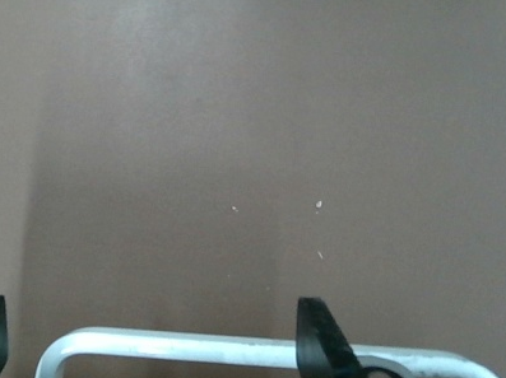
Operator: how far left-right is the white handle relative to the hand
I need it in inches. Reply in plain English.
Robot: For the white handle: 3.7 inches to the right.
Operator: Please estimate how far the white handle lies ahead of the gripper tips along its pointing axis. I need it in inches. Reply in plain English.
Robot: It's 0.4 inches.
